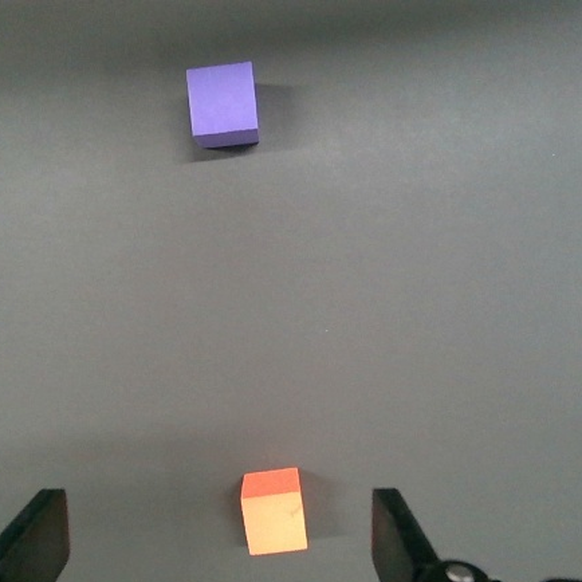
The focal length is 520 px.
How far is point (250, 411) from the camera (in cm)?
57.1
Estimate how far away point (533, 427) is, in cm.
55.5
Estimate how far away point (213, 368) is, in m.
0.568
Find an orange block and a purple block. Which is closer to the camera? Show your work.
Orange block: at (272, 511), depth ≈ 52.5 cm
Purple block: at (223, 103), depth ≈ 47.7 cm
Depths: 47.7 < 52.5
Answer: purple block
